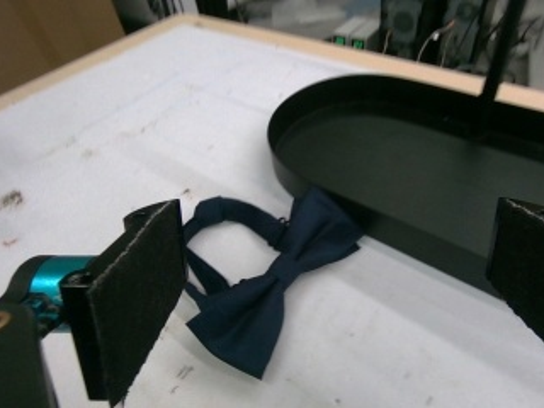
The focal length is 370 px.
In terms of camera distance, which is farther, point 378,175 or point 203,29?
point 203,29

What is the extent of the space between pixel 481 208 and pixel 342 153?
115 millimetres

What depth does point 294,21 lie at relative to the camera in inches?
82.42

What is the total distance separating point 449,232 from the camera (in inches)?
9.36

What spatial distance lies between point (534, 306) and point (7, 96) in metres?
0.579

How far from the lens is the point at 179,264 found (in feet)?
0.315

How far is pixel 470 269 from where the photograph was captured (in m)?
0.203

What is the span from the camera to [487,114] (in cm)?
28.2

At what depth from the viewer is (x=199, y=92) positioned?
0.415 meters

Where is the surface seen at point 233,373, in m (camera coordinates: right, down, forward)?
(-0.020, 0.090, 0.199)

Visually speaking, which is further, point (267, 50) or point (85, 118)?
point (267, 50)

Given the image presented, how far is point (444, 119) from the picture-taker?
1.042 feet

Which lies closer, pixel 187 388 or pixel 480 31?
pixel 187 388

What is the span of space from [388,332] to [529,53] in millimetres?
1817

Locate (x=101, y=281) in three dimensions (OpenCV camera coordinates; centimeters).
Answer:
(-2.8, 1.3, 6.4)

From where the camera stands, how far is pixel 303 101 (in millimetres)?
336

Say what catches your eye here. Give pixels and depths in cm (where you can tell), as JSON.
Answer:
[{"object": "black tray", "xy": [413, 230], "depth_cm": 21.2}, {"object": "bow tie", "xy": [277, 281]}]

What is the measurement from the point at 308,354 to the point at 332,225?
8.0 cm
